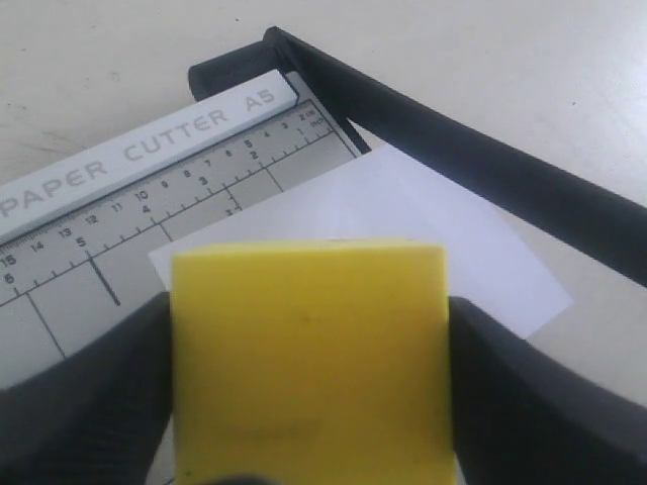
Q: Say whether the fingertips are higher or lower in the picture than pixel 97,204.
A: Lower.
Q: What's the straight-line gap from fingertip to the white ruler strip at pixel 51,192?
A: Approximately 12.8 cm.
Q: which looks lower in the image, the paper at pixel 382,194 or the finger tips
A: The finger tips.
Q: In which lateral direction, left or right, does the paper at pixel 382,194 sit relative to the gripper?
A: Right.
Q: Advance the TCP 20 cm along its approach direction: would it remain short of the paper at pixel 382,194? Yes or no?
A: No.
